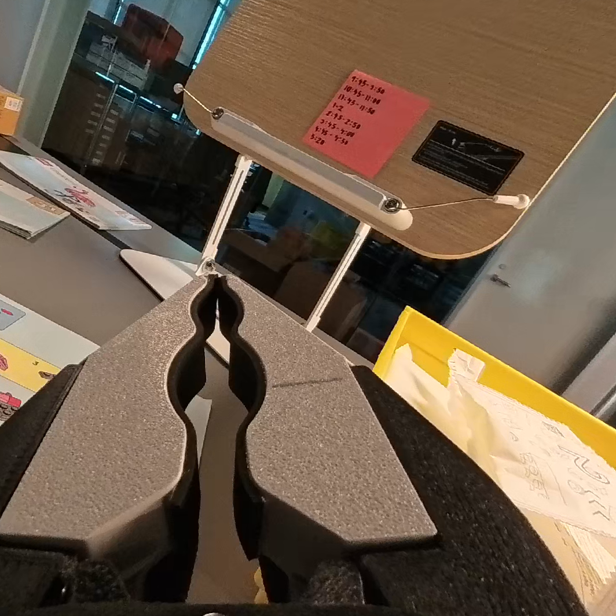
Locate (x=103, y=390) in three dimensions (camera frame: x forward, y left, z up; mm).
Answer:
(83, 40, -16)

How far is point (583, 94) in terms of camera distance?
0.394 meters

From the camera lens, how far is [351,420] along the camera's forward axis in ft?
0.281

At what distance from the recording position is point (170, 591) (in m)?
0.165

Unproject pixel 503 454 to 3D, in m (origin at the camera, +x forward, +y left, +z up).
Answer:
(0.233, -0.084, -0.068)

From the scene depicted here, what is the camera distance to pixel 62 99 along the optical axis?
3398 mm

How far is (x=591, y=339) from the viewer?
3.871 m

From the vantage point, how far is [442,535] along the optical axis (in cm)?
6.9

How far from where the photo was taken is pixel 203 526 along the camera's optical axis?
203 mm

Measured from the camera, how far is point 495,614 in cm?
6.0

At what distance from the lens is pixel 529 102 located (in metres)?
0.401

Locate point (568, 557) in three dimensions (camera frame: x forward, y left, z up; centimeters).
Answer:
(20.9, -9.9, -10.1)

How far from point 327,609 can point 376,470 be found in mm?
26
